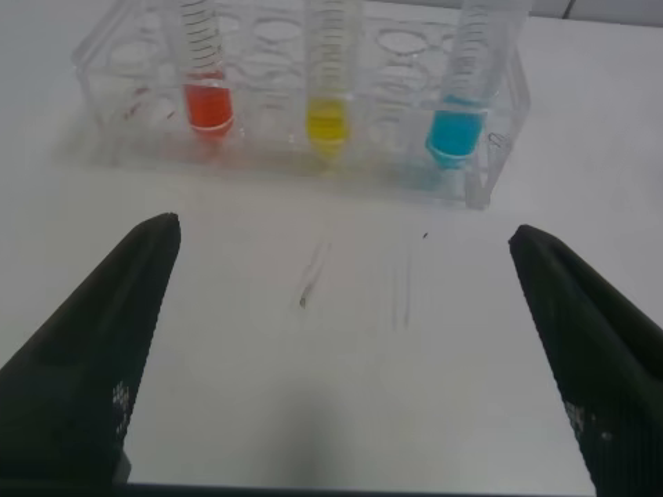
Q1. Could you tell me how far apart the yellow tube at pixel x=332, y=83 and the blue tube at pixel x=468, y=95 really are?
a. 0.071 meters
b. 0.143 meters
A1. a

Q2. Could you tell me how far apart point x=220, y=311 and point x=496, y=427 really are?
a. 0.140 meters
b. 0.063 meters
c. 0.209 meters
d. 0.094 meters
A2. a

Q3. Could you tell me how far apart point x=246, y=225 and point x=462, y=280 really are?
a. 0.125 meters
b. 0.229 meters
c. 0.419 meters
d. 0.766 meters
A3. a

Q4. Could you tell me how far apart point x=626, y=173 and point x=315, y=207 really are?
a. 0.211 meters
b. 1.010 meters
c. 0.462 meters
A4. a

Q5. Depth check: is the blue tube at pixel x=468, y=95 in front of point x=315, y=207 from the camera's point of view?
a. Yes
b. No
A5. a

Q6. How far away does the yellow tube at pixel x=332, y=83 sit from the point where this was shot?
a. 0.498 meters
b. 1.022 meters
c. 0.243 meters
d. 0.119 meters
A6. c

